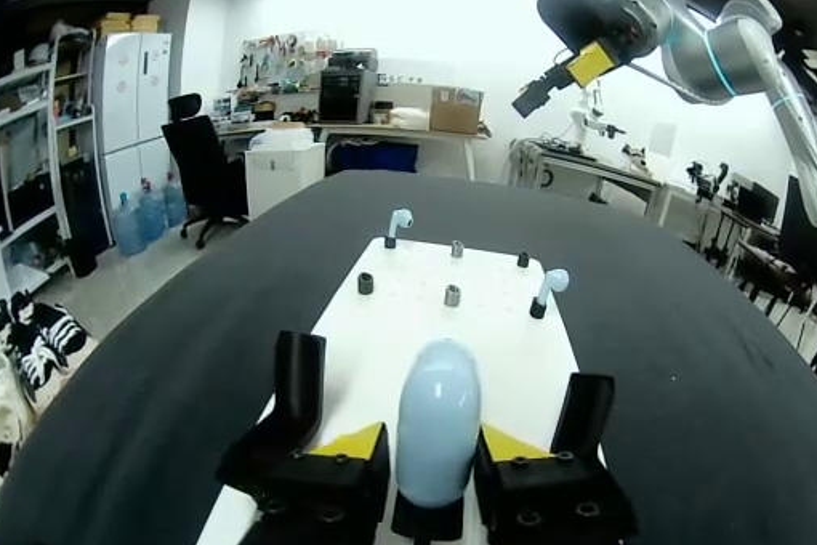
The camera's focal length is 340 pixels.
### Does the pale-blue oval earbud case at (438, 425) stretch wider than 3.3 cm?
no

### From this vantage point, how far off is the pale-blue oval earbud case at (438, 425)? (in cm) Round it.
about 9 cm

